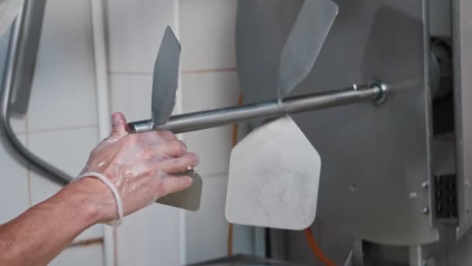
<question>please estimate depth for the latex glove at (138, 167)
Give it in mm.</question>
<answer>1476 mm</answer>
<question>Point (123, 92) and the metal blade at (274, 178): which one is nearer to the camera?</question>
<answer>The metal blade at (274, 178)</answer>
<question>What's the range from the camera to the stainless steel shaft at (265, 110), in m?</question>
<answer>1.571 m</answer>
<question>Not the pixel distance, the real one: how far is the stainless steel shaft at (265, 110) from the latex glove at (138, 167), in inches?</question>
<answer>8.7 in</answer>
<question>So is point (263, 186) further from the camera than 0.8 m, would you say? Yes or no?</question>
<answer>Yes</answer>
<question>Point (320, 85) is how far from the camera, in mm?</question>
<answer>1813 mm</answer>
